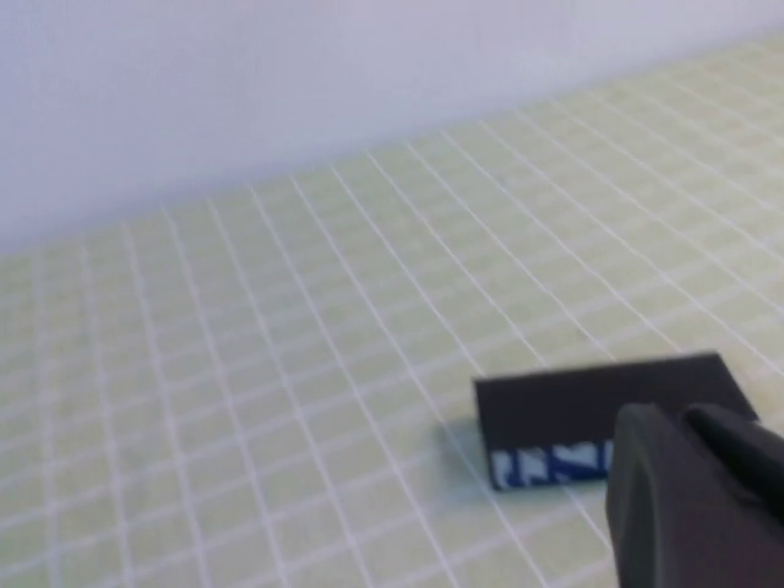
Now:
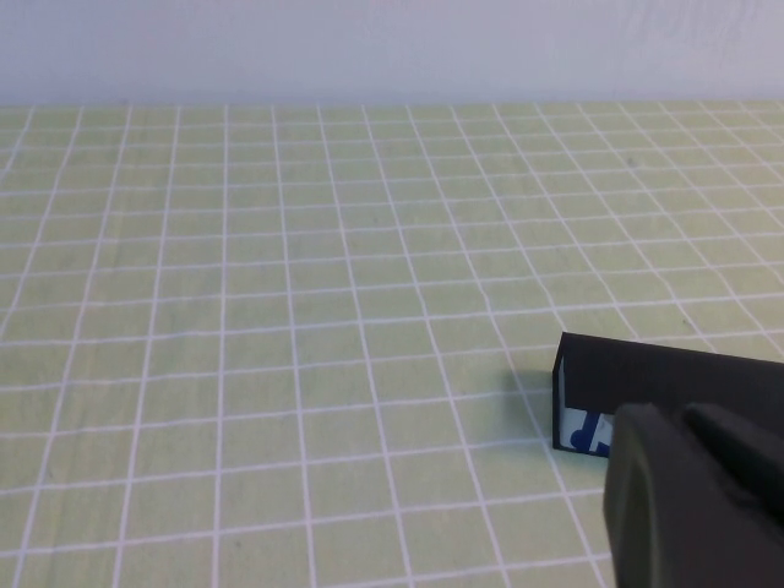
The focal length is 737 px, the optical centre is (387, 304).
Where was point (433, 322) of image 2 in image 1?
[363, 395]
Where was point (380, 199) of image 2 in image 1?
[291, 281]
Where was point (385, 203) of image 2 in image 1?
[296, 284]
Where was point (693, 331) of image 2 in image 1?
[589, 340]
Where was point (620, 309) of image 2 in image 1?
[522, 335]
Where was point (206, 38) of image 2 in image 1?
[94, 171]
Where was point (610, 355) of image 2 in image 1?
[514, 388]
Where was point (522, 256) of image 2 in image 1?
[429, 304]
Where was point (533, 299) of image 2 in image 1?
[445, 344]
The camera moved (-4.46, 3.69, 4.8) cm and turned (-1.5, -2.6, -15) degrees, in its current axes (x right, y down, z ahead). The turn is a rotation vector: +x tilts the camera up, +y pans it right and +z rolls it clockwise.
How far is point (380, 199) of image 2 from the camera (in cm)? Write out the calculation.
Match in image 1: (291, 281)
Lens distortion: small
Without the rotation = (291, 281) rotated by (1.5, 2.6, 15) degrees = (336, 242)
Parallax in x = 336 - 380 = -44 px
Pixels from centre = 336 - 387 = -51 px
Depth = (focal length * move right - pixels from centre * move ahead) / parallax = (737 * (-4.46) - (-51) * 4.8) / (-44) = (-3287.02 - (-244.8)) / (-44) = -3042.22 / (-44) = 69.1 cm
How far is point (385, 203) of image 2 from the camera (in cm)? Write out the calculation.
Match in image 1: (296, 284)
Lens distortion: small
Without the rotation = (296, 284) rotated by (1.5, 2.6, 15) degrees = (340, 247)
Parallax in x = 340 - 385 = -45 px
Pixels from centre = 340 - 387 = -47 px
Depth = (focal length * move right - pixels from centre * move ahead) / parallax = (737 * (-4.46) - (-47) * 4.8) / (-45) = (-3287.02 - (-225.6)) / (-45) = -3061.42 / (-45) = 68.0 cm
